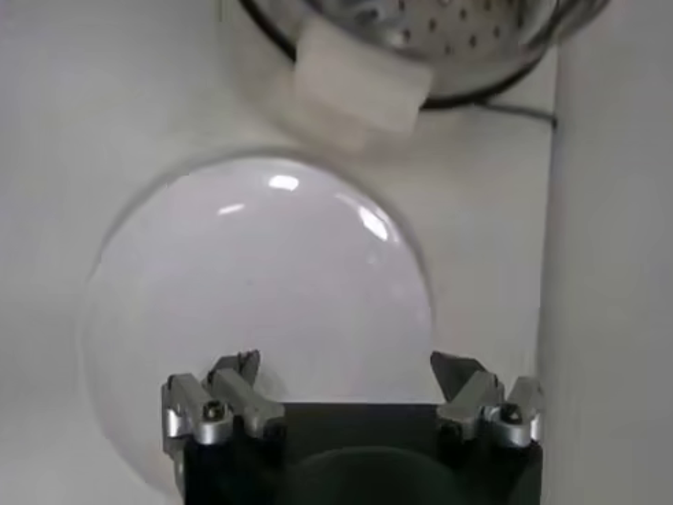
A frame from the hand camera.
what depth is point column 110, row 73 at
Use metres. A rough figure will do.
~0.43 metres
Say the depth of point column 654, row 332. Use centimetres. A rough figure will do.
~39 centimetres
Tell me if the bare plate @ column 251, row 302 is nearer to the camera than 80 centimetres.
yes
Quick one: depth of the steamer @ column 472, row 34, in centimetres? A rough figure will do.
~36 centimetres
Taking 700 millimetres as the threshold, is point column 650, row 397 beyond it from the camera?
no
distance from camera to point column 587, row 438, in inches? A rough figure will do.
~18 inches
